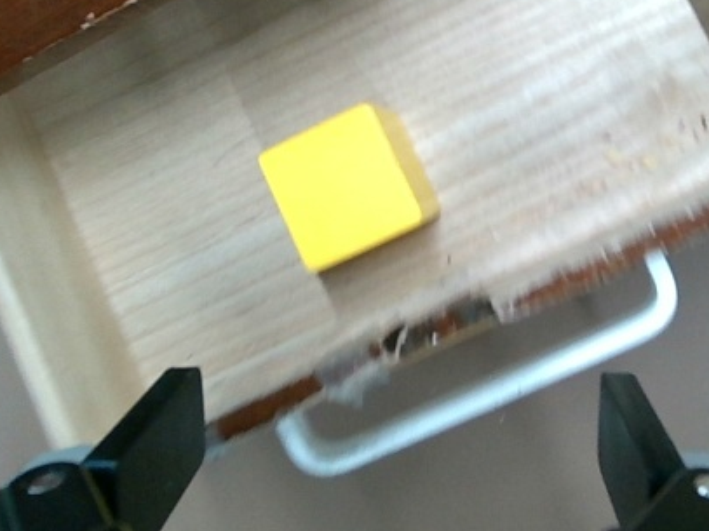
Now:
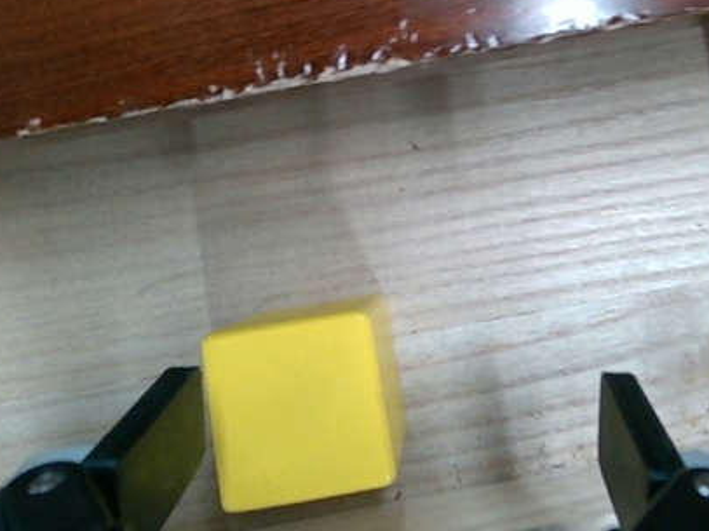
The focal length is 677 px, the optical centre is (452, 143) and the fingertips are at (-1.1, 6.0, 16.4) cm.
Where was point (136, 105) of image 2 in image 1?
out of view
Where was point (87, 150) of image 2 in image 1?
[145, 72]
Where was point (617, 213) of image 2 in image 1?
out of view
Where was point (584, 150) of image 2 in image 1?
out of view
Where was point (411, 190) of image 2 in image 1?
[394, 26]
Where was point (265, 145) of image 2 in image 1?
[274, 26]
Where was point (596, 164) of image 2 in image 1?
out of view
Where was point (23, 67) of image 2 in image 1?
out of view
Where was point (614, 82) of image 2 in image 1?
out of view
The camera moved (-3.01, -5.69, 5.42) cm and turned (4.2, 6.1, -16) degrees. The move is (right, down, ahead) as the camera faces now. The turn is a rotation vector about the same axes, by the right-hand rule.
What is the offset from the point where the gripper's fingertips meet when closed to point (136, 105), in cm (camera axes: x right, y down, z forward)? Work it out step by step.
In image 1: out of view, so can't triangulate
Depth ≈ 16.2 cm
Right of the camera = (x - centre x) × depth / focal length = (136 - 452) × 16.2 / 677 = -7.6 cm
Down from the camera = (y - centre y) × depth / focal length = (105 - 143) × 16.2 / 677 = -0.9 cm
From the fingertips = (right, down, depth) - fingertips = (-7.6, -0.9, 16.2) - (-1.1, 6.0, 16.4) = (-6.5, -6.9, -0.2) cm
Between the fingers? no
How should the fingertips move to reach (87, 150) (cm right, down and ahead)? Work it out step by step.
In image 1: (145, 72)
Lens distortion: small
Without the rotation = (145, 72) rotated by (-4.2, -6.1, 16) degrees = (85, 23)
Disparity in y = 23 - 150 = -127 px
Pixels from centre = 23 - 143 = -120 px
Depth = (focal length × move down - pixels from centre × move ahead) / disparity = (677 × (-5.69) - (-120) × 5.42) / (-127) = (-3852.13 - (-650.4)) / (-127) = -3201.73 / (-127) = 25.2 cm
Right of the camera = (x - centre x) × depth / focal length = (87 - 452) × 25.2 / 677 = -13.6 cm
Down from the camera = (y - centre y) × depth / focal length = (150 - 143) × 25.2 / 677 = 0.3 cm
From the fingertips = (right, down, depth) - fingertips = (-13.6, 0.3, 25.2) - (-1.1, 6.0, 16.4) = (-12.5, -5.7, 8.8) cm
Between the fingers? no
